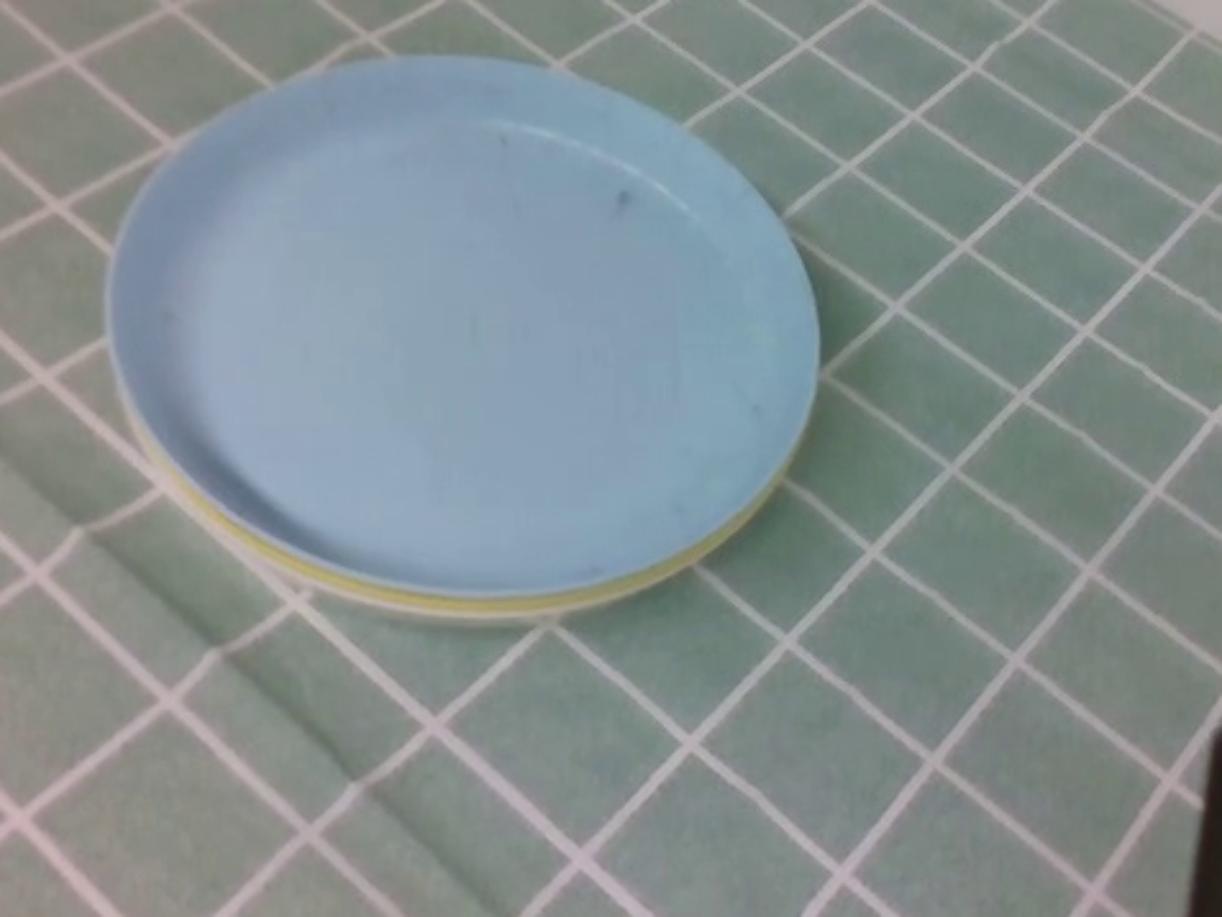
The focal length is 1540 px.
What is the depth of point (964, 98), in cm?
54.9
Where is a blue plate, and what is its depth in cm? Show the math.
Location: (467, 334)
Endpoints: (111, 338), (818, 338)
Span in the image = 818 - 111 = 707 px
Actual span ~ 19.0 cm
Depth = focal length * actual span / span in the image = 1540 * 19.0 / 707 = 41.4 cm
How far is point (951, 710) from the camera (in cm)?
39.8
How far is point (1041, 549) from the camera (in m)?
0.435
